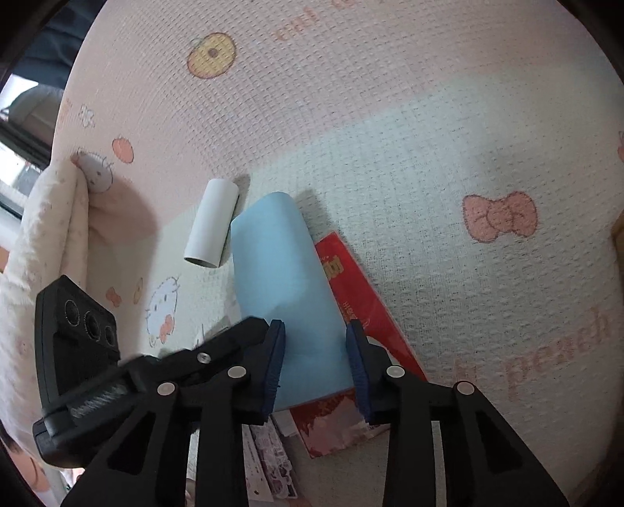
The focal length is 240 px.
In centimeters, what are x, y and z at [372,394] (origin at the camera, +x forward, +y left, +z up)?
(7.1, -2.0, -4.5)

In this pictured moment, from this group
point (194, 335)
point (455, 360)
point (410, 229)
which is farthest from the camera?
point (194, 335)

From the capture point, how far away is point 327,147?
0.736ft

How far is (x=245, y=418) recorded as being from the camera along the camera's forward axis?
0.211 ft

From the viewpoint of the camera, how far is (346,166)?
202 mm

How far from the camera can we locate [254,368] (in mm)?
83

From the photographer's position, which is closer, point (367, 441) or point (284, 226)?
point (367, 441)

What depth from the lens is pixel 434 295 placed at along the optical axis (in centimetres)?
12.9

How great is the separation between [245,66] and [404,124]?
0.183m

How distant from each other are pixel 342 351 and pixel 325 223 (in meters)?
0.109

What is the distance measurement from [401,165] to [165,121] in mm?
320

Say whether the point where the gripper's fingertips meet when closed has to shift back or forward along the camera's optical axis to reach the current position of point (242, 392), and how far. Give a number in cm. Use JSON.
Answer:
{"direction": "back", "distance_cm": 5.9}

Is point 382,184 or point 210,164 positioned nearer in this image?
point 382,184

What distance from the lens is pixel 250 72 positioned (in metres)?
0.197

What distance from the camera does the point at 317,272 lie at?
0.148 metres

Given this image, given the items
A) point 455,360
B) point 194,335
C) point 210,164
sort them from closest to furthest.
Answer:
point 455,360
point 194,335
point 210,164

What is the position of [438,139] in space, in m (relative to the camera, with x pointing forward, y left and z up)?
(0.158, -0.102, 0.100)

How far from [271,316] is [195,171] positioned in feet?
0.940

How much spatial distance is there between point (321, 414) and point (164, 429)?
0.363 ft

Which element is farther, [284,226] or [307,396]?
[284,226]

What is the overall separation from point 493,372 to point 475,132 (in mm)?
173

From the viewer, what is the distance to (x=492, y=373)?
9.3 centimetres

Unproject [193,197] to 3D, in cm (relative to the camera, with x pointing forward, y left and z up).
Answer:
(35.0, 19.8, 10.8)

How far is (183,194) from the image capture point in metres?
0.355

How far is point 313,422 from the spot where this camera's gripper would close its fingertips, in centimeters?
6.8

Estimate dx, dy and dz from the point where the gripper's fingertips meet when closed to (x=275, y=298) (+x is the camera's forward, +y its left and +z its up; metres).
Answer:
(0.013, 0.023, 0.015)

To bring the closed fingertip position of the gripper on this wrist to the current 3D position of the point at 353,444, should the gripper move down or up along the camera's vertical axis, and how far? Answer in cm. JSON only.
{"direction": "down", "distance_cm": 7.6}
